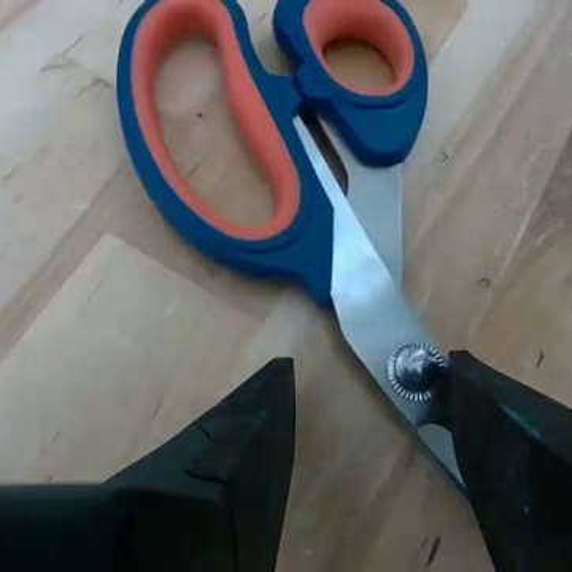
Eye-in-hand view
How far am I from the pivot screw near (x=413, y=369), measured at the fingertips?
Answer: 26 mm.
